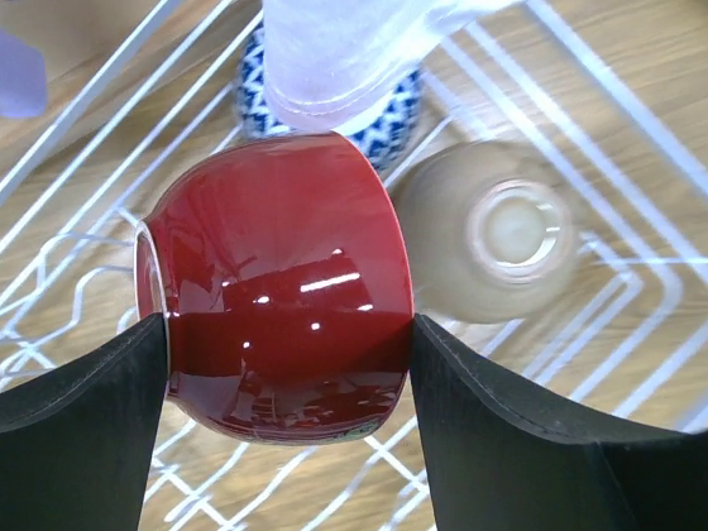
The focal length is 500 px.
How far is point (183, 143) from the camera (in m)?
0.33
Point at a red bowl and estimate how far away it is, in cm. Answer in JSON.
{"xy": [276, 290], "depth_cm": 13.1}
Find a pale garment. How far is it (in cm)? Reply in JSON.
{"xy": [360, 30], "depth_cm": 10.1}
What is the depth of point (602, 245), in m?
0.34
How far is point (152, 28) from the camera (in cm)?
21.9
